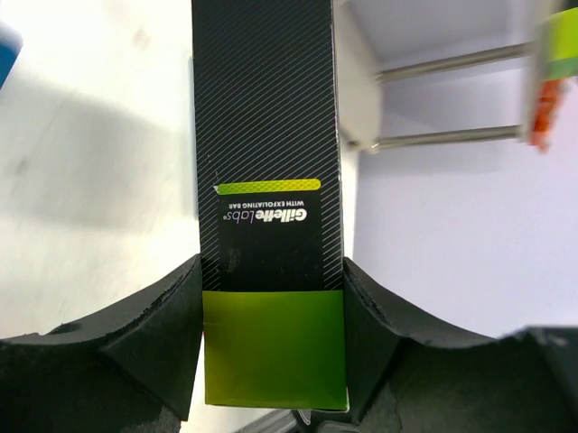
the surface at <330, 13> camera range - 12.8 centimeters
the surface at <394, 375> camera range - 7.3 centimeters
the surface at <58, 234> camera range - 28.3 centimeters
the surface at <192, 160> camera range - 40.9 centimeters
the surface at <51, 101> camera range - 27.8 centimeters
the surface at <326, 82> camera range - 12.8 centimeters
